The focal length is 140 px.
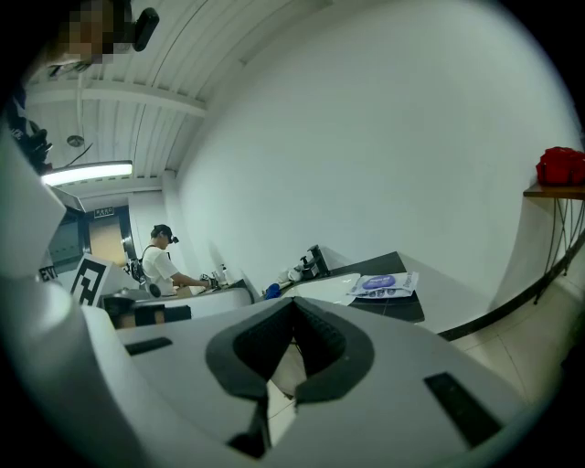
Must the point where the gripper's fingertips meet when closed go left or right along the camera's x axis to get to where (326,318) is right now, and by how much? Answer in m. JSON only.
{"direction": "right", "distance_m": 0.027}

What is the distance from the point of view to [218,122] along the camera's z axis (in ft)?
3.610

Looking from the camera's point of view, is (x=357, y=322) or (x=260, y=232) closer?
(x=357, y=322)

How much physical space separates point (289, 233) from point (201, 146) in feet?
5.036

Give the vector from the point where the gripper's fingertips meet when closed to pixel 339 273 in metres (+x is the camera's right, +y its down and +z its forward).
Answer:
(0.248, 0.165, 0.578)

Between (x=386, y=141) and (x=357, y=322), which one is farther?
(x=386, y=141)

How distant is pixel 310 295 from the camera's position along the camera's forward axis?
0.748 m

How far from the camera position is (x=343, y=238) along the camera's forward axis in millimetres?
718

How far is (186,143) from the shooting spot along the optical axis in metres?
1.446

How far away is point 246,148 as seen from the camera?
953 mm

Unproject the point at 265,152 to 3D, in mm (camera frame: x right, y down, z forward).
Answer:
(-194, -556, 871)

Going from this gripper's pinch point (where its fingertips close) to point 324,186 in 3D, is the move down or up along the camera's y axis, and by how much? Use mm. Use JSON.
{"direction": "up", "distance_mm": 298}

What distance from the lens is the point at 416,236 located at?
526mm

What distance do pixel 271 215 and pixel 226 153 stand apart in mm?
776

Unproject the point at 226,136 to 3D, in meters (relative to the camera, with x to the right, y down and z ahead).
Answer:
(-0.623, -0.886, 1.056)

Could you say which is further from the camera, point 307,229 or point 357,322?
point 307,229

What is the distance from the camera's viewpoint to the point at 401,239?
56.5 centimetres

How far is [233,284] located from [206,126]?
1.771 m

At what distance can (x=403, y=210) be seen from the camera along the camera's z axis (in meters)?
0.541

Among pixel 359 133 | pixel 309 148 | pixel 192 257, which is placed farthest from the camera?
pixel 192 257

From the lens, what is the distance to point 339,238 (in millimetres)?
728

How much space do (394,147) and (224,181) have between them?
4.202 ft

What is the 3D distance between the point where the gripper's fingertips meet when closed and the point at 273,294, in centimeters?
69.5

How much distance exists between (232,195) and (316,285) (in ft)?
3.198

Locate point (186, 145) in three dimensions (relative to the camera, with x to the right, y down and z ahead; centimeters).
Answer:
(-152.0, -122.2, 146.9)

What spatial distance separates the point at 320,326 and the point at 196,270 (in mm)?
2244

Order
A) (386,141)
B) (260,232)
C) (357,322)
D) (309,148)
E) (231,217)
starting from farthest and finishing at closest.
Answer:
(231,217), (260,232), (309,148), (386,141), (357,322)
